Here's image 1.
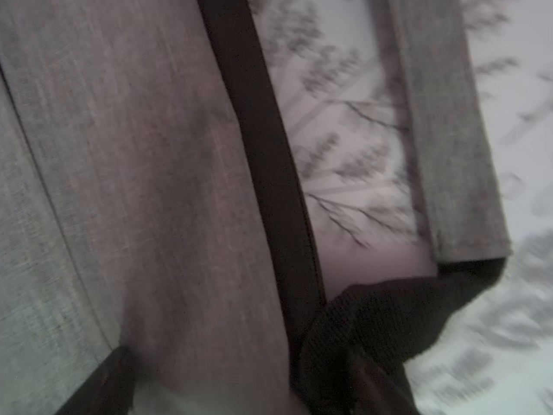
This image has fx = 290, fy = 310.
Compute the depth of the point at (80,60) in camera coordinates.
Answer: Its depth is about 7.7 centimeters.
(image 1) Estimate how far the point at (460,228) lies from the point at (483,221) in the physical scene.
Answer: Somewhere around 0.6 centimeters.
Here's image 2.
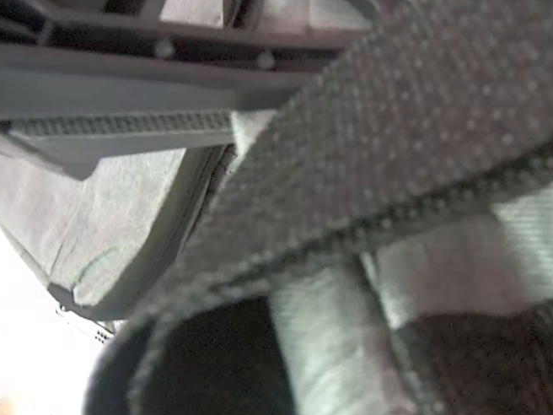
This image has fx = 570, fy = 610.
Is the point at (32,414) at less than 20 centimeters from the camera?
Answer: Nope
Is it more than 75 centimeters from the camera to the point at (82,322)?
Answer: Nope
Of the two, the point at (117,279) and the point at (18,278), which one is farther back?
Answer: The point at (18,278) is farther.
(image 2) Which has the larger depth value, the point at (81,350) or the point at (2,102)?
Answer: The more distant is the point at (81,350).
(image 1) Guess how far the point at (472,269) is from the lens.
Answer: The point at (472,269) sits about 9.9 centimeters away.
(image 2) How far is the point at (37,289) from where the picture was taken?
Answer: 40.8 centimeters or so.
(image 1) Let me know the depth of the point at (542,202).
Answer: 9.5 centimeters.
